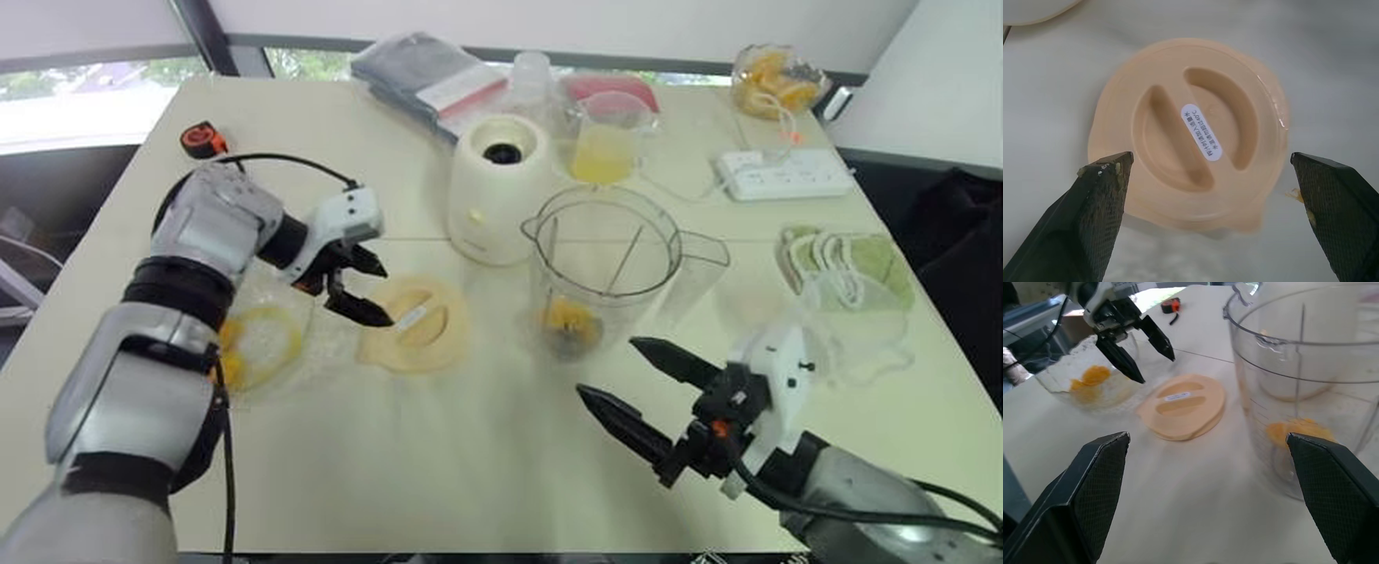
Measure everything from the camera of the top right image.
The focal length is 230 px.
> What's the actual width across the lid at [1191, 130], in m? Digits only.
0.120
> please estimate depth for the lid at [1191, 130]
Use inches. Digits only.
5.5
